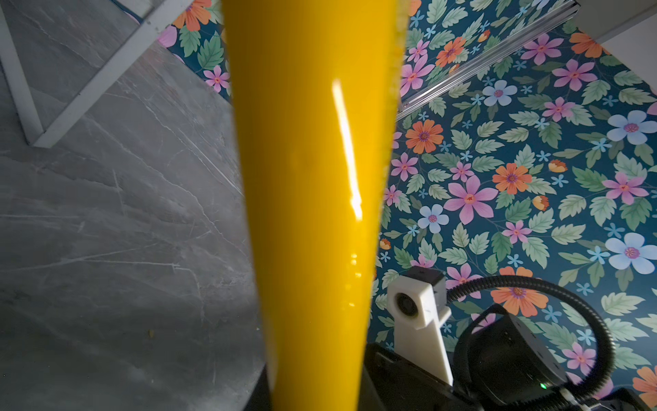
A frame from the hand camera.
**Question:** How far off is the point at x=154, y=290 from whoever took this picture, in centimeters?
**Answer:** about 23.4 centimeters

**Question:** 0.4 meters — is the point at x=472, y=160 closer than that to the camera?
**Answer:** no

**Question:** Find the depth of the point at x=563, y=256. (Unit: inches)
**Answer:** about 23.0 inches

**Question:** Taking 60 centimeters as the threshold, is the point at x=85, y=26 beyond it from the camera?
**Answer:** no

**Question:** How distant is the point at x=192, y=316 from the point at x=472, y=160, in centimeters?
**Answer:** about 82.0 centimeters

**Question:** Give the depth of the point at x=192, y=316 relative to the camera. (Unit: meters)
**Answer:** about 0.258 meters

